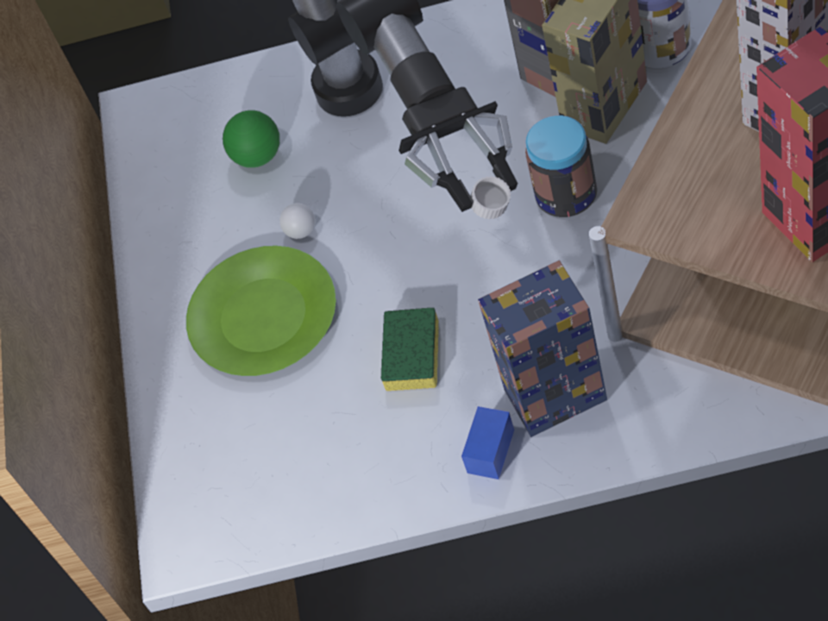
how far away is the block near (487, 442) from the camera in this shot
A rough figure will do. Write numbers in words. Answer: one hundred seventy-three centimetres
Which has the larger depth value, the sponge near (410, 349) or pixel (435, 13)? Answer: pixel (435, 13)
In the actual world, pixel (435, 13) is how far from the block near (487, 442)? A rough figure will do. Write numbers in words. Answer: sixty-two centimetres
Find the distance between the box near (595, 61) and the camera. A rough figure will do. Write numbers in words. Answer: one hundred eighty-four centimetres
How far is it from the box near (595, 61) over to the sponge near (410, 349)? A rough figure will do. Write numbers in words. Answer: thirty-six centimetres
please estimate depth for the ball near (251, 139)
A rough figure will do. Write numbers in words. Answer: one hundred ninety-eight centimetres
